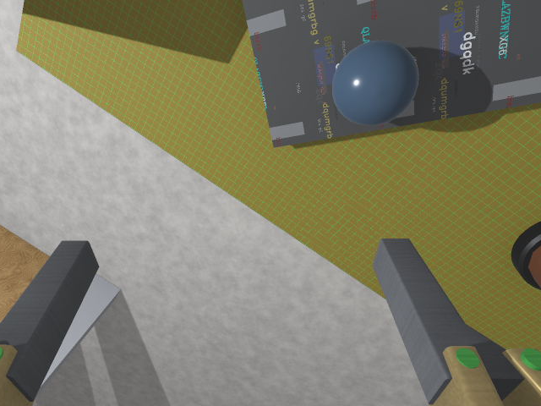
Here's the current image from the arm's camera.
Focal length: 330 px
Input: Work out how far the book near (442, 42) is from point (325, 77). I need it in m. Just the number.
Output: 0.099
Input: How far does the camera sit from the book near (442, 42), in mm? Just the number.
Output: 294
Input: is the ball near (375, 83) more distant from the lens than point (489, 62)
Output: No.
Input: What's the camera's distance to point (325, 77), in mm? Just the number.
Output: 320
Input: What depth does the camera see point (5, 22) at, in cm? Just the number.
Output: 114.7
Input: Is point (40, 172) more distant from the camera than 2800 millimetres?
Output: No.
